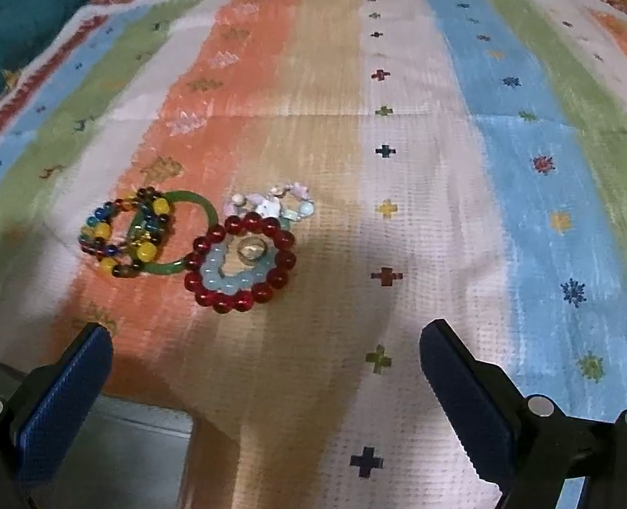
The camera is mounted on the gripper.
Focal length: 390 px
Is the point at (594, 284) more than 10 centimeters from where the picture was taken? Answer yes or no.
Yes
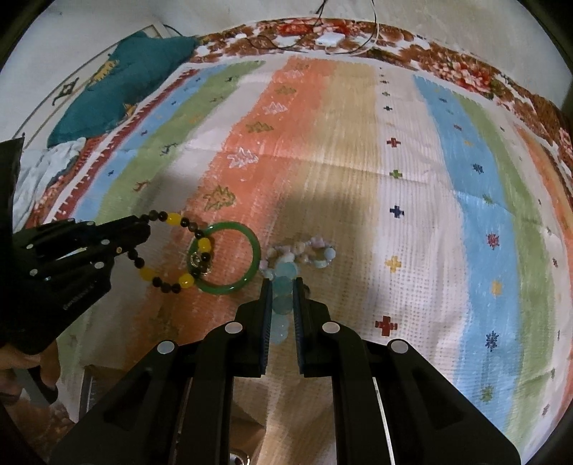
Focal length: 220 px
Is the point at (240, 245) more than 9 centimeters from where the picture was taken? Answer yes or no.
Yes
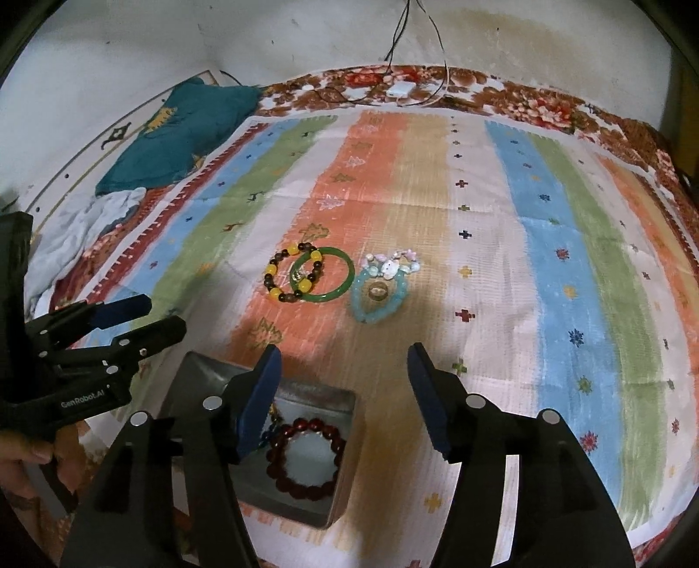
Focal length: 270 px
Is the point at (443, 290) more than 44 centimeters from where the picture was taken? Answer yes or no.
No
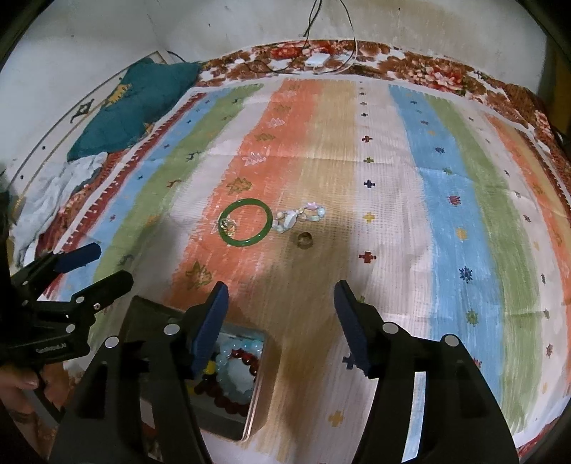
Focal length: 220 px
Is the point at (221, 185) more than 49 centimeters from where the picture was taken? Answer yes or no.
No
